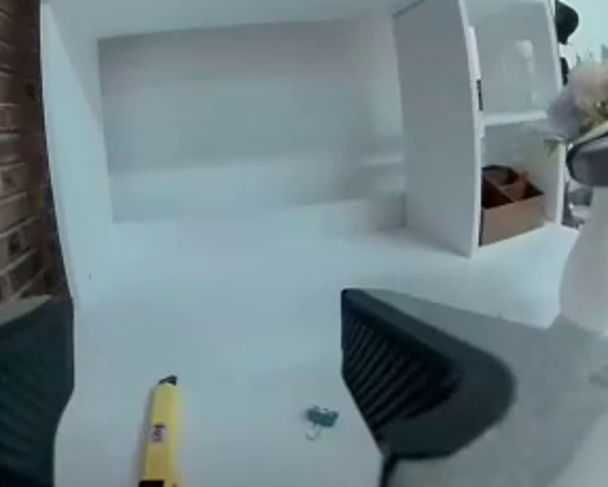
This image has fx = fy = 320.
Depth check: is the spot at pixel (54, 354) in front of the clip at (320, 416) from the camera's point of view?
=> Yes
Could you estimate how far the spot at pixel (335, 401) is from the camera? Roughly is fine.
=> That's 34 cm.
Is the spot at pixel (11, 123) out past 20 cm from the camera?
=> Yes
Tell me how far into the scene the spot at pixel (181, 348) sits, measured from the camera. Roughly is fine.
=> Depth: 41 cm.
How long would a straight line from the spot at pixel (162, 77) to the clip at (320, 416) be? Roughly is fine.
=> Around 71 cm.
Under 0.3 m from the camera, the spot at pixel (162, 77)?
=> No
